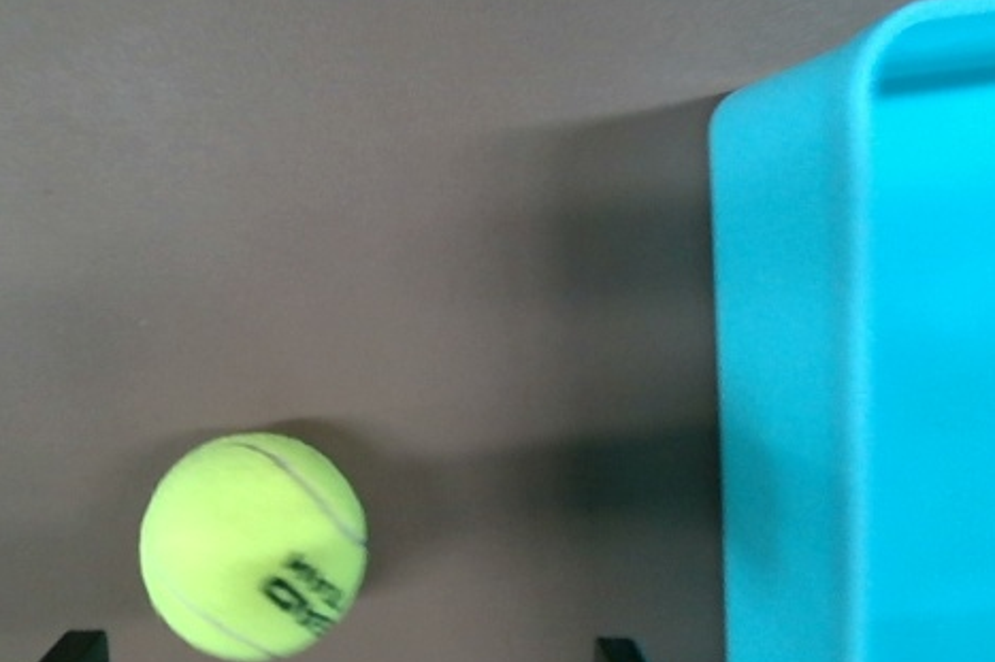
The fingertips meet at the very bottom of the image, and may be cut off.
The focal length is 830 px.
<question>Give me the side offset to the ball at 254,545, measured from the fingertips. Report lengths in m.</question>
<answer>left by 0.029 m</answer>
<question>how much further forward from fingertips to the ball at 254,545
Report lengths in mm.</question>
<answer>50 mm</answer>
